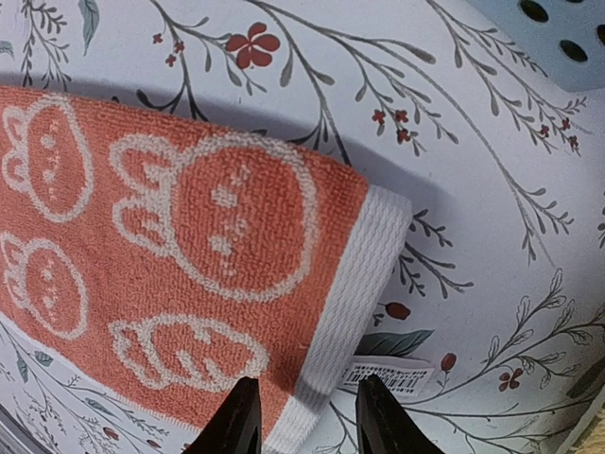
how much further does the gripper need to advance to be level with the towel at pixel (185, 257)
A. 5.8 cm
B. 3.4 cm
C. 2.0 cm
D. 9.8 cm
C.
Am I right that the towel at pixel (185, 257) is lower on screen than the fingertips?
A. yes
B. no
B.
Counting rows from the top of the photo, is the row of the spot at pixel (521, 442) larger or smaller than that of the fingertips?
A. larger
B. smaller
A.
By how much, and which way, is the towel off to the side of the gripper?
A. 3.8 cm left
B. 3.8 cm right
A.
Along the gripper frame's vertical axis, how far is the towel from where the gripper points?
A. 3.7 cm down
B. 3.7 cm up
B.
